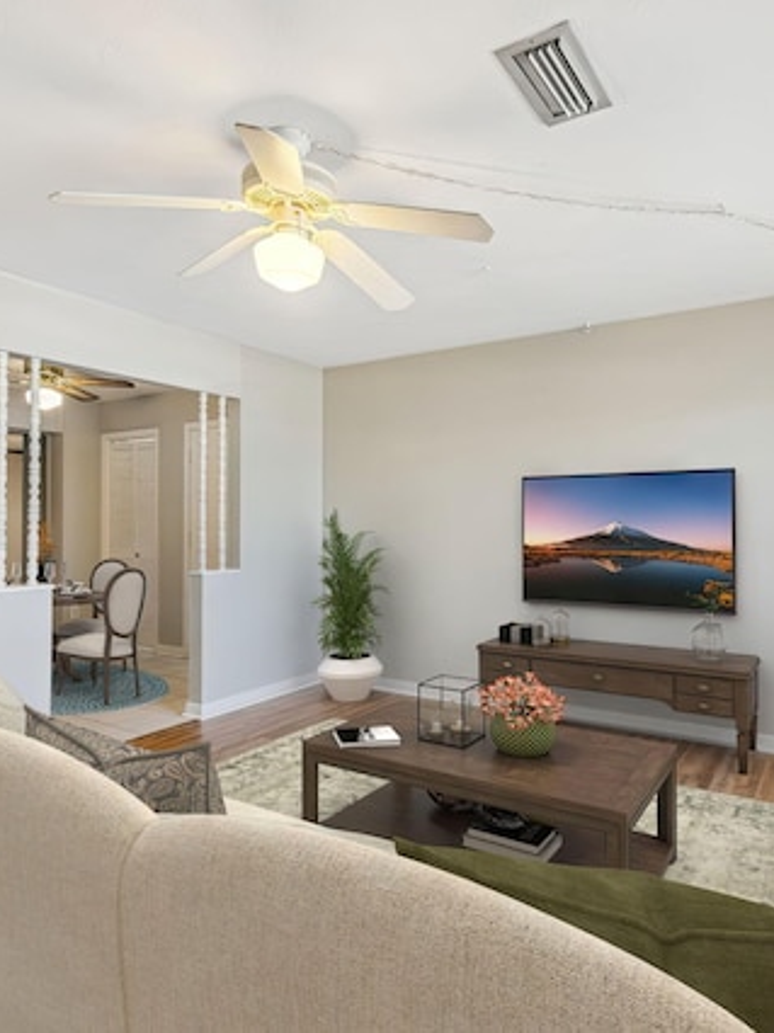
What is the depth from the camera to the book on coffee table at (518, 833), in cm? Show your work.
Edges: (467, 827), (561, 845)
True span across the line of sight ≈ 33.3 cm
Apparent span = √((561 - 467)² + (845 - 827)²) = 96 px
Focal length ≈ 690 px
Depth = focal length × true span / apparent span = 690 × 33.3 / 96 = 239.3 cm
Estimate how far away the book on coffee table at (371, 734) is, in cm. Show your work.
Edges: (333, 737), (400, 735)
True span across the line of sight ≈ 26.1 cm
Apparent span = √((400 - 333)² + (737 - 735)²) = 67 px
Depth = focal length × true span / apparent span = 690 × 26.1 / 67 = 268.8 cm
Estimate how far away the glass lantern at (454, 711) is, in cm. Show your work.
Edges: (449, 674), (449, 747)
True span across the line of sight ≈ 30.0 cm
Apparent span = 747 - 674 = 73 px
Depth = focal length × true span / apparent span = 690 × 30.0 / 73 = 283.6 cm
